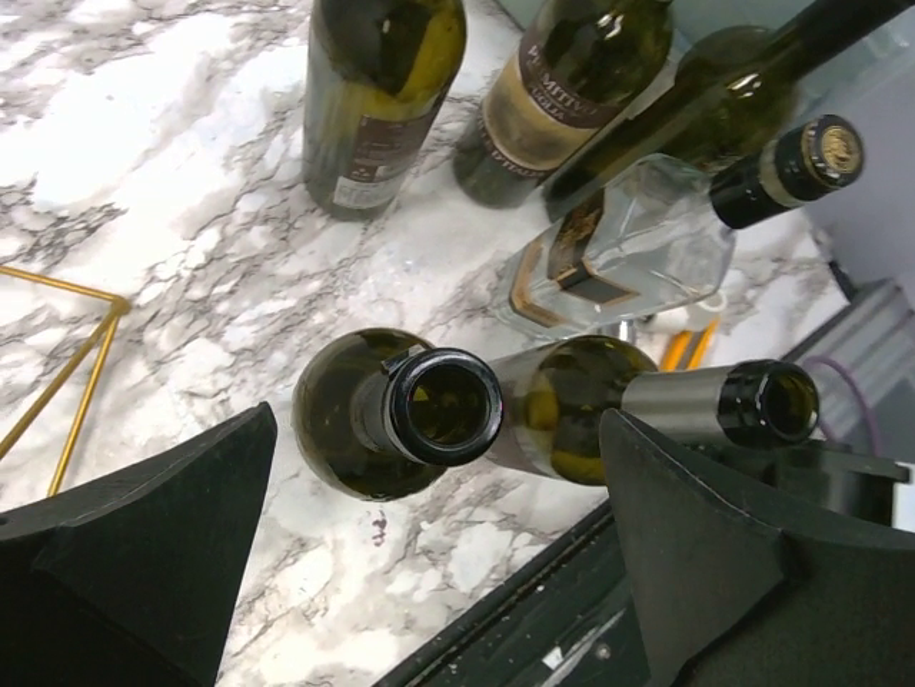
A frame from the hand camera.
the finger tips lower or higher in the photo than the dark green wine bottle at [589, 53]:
lower
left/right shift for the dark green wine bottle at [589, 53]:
7.3 centimetres to the right
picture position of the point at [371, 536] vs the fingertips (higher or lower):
lower
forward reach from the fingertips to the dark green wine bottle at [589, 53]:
22.0 centimetres
